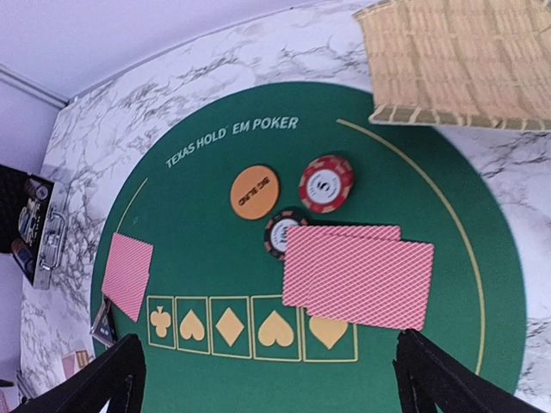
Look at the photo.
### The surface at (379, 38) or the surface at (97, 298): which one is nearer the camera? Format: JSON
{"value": "surface at (379, 38)"}

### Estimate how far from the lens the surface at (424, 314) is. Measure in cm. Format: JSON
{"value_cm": 18.1}

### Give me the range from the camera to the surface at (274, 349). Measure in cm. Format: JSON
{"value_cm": 22.5}

